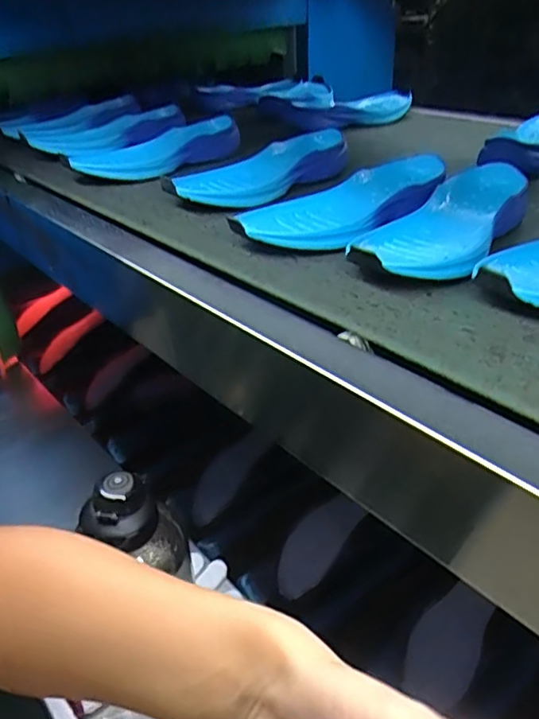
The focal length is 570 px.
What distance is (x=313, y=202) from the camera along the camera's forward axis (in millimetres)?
599

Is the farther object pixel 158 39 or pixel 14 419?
pixel 158 39

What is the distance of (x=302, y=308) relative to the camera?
0.456m

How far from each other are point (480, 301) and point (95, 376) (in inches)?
30.70

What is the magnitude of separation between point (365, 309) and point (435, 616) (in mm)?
425

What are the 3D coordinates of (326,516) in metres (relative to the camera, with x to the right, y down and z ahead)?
(0.075, 0.208, 0.747)

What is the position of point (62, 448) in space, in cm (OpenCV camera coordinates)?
(-34.2, 14.6, 93.3)

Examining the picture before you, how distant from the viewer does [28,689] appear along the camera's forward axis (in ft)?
0.878

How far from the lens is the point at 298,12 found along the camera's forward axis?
3.964ft

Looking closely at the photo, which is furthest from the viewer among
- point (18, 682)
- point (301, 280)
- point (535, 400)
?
point (301, 280)

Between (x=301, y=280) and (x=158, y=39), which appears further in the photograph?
(x=158, y=39)

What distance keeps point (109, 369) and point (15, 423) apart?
18.5cm

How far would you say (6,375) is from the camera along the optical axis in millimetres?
1029

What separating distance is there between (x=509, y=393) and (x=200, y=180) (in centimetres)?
45.6

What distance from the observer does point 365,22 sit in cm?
130.0

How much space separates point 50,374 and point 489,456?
949 mm

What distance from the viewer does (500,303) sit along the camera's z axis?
442mm

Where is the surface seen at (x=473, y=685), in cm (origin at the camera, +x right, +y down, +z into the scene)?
(21.8, 35.0, 60.5)

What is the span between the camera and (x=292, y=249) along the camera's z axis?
0.526m

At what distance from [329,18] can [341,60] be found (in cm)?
10.2

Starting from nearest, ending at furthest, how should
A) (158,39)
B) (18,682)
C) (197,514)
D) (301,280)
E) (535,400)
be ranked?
(18,682)
(535,400)
(301,280)
(197,514)
(158,39)

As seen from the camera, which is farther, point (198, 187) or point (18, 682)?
point (198, 187)

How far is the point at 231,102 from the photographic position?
3.414 ft
